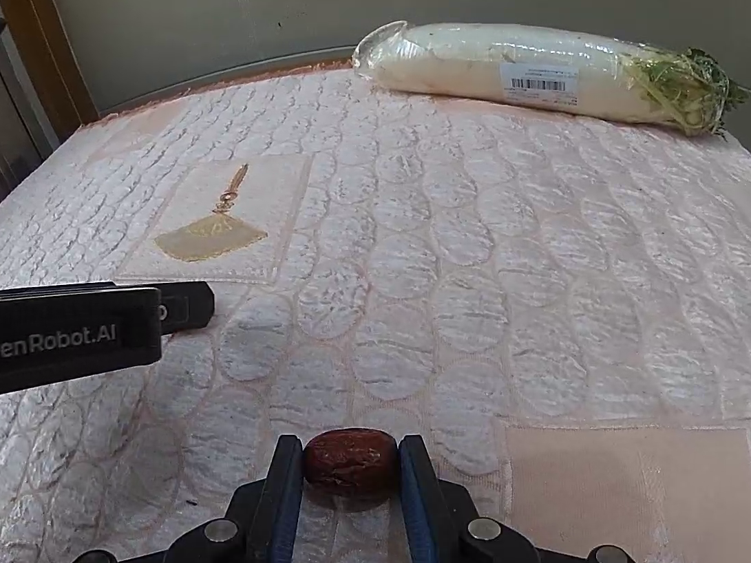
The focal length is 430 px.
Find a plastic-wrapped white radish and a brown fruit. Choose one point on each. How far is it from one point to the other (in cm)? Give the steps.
Plastic-wrapped white radish: pixel (593, 75), depth ≈ 22.2 cm
Brown fruit: pixel (344, 460), depth ≈ 11.4 cm
Offset in the image plane ≈ 29.0 cm
Depth offset = 22.2 - 11.4 = 10.8 cm
Total distance = √(offset in the image plane² + depth offset²) = √(29.0² + 10.8²) = 30.9 cm
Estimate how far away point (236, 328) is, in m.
0.178
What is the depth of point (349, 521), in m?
0.119
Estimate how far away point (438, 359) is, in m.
0.150
